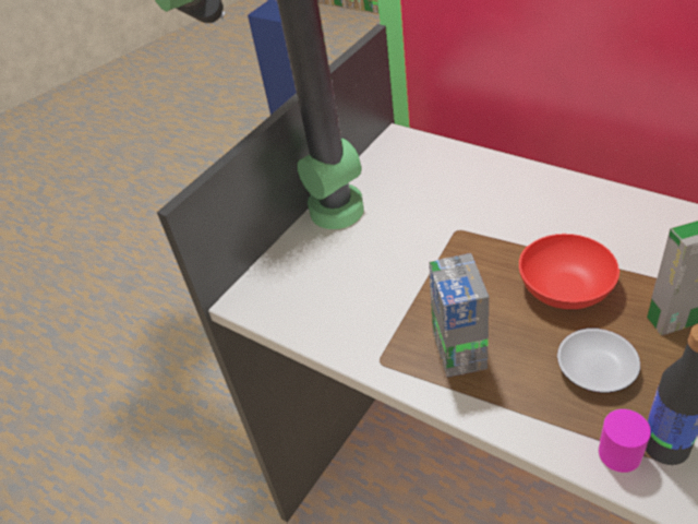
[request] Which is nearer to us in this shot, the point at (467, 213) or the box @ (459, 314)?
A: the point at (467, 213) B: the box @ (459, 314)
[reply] B: the box @ (459, 314)
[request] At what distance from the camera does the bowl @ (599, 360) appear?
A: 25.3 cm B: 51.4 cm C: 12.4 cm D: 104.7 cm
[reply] D: 104.7 cm
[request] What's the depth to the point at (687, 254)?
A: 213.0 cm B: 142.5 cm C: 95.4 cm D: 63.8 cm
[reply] C: 95.4 cm
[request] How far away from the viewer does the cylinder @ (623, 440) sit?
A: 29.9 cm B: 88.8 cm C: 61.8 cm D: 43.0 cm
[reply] B: 88.8 cm
